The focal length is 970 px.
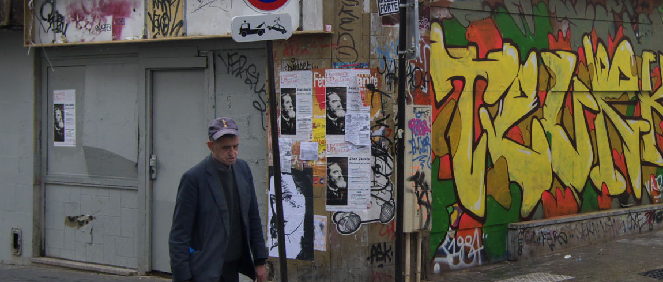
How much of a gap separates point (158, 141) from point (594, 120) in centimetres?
530

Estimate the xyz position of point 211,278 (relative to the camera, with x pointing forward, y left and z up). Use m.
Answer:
(6.07, 0.74, -0.85)

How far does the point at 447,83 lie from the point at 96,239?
15.2 ft

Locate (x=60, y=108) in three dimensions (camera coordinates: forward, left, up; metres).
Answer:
(12.14, 3.28, 0.39)

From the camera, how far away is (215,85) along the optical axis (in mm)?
10412

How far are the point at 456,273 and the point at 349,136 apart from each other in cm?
207

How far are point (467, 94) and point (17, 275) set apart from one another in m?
5.62

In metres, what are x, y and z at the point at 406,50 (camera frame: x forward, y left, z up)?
(8.84, -0.68, 0.82)

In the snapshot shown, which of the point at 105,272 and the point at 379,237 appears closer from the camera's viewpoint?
the point at 379,237

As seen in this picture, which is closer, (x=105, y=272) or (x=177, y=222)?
(x=177, y=222)

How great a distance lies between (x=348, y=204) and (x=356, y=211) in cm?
10

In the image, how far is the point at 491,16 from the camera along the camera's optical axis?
10.7 meters

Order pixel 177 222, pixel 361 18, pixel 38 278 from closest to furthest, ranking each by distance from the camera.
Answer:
pixel 177 222, pixel 361 18, pixel 38 278

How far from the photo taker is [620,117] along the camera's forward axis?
12.3 meters

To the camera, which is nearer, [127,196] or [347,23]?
[347,23]

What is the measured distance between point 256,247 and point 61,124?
6404 mm

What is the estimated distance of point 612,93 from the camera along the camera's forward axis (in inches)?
481

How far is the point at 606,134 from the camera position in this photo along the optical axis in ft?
39.8

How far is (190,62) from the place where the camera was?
34.9 ft

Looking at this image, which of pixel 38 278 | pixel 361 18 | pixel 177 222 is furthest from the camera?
pixel 38 278

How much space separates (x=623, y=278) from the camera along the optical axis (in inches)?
381

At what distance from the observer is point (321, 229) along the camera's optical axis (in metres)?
9.50

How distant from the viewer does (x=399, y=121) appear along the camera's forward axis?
9.07 meters
